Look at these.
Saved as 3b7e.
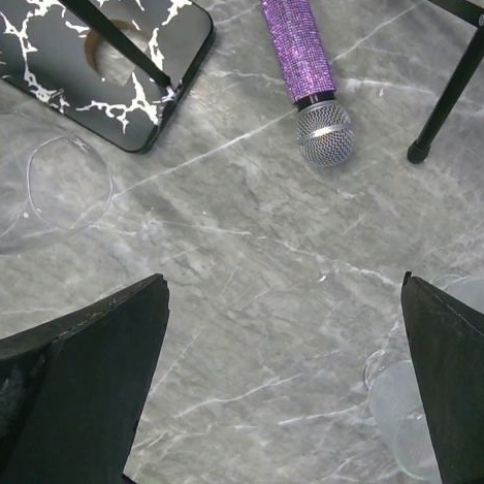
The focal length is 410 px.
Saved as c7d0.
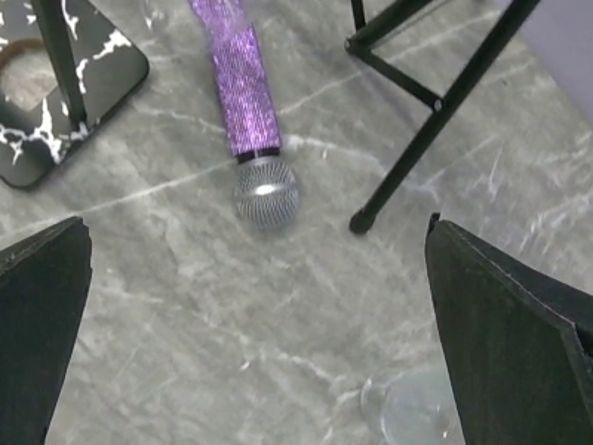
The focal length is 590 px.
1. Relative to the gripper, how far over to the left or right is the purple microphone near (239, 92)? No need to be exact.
Close to 3 cm left.
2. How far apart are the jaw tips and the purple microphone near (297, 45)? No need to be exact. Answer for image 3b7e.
Around 26 cm to the purple microphone near (297, 45).
